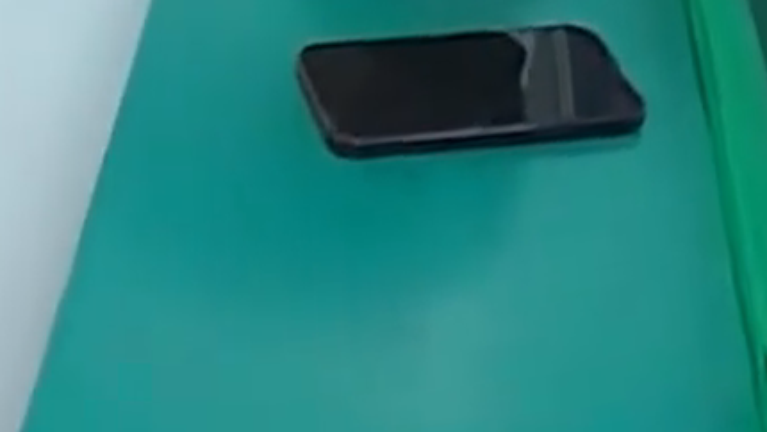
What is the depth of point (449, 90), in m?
0.688
